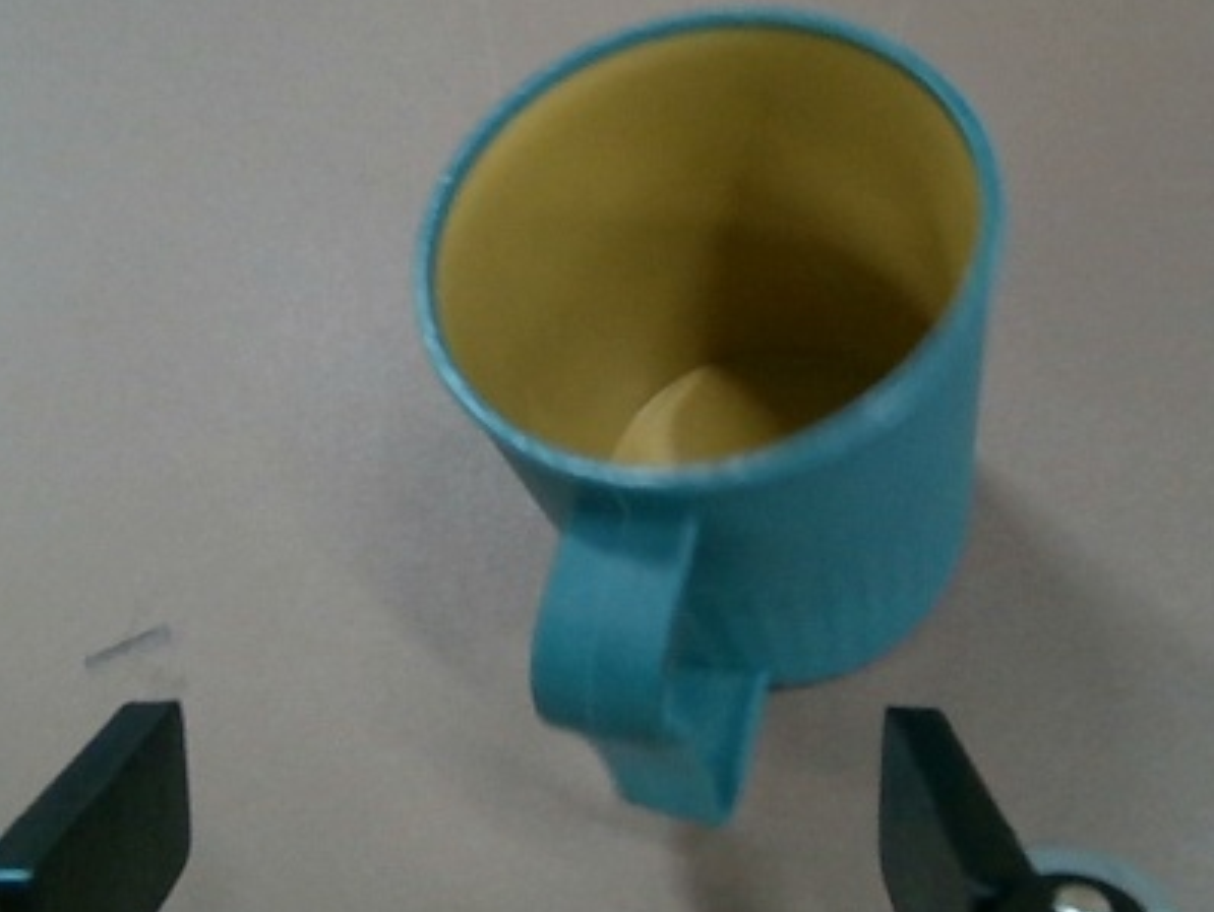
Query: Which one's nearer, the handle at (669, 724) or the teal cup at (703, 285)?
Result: The handle.
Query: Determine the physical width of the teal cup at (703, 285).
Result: About 6.5 centimeters.
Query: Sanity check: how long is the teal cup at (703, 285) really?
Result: About 11.6 centimeters.
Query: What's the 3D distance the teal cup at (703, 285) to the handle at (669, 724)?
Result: About 9.6 centimeters.
